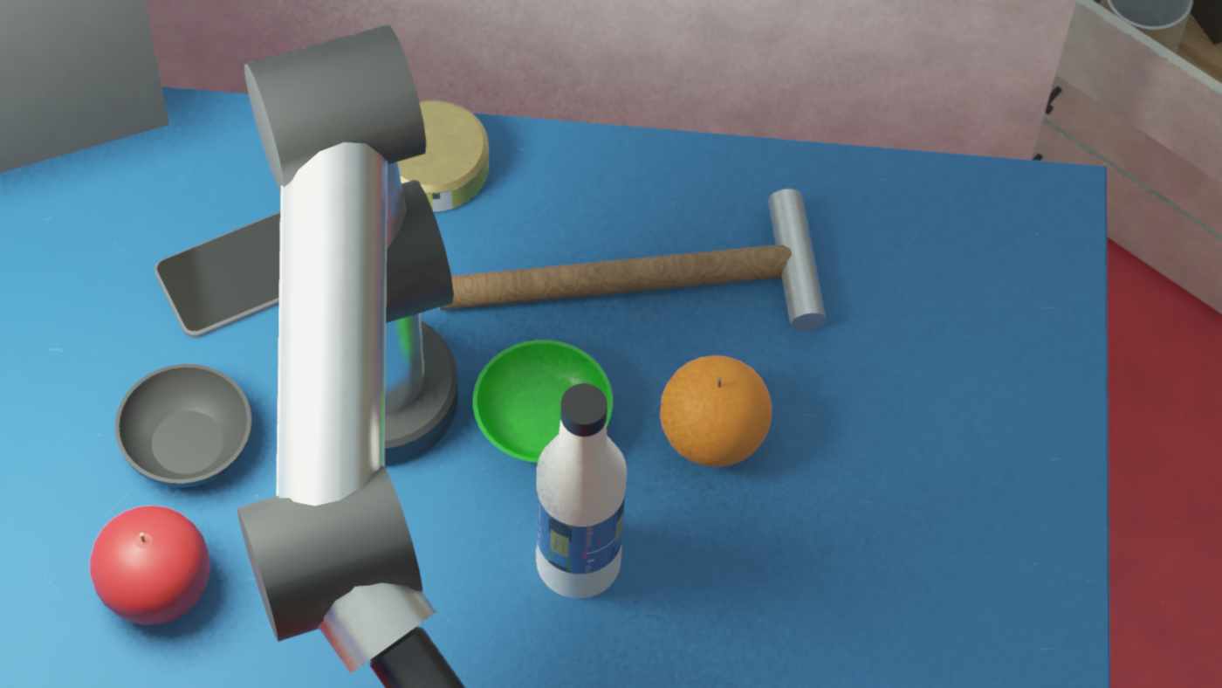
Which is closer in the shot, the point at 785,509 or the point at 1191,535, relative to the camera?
the point at 785,509

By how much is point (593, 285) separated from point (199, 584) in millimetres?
376

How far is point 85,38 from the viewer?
1.927 metres

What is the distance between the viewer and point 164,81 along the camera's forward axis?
2695 mm

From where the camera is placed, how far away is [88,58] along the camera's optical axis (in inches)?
76.62

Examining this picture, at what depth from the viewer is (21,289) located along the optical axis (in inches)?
81.02

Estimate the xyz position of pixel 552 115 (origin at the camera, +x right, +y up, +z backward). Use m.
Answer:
(-0.057, 0.223, -2.689)

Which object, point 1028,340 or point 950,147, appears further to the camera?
point 950,147

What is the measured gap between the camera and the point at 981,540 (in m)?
1.974

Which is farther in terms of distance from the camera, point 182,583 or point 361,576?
point 182,583

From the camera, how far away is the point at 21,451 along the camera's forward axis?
1.990m

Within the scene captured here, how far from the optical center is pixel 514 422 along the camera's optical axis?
79.05 inches

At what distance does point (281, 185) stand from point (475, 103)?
0.929 meters

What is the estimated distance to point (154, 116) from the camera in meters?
2.031

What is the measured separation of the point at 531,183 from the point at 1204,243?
3.873 feet

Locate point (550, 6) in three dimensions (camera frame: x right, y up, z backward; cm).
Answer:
(-5.6, 31.1, -253.7)

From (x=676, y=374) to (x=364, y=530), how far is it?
34.8 cm

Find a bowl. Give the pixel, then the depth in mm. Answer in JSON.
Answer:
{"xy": [532, 394], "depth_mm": 2020}
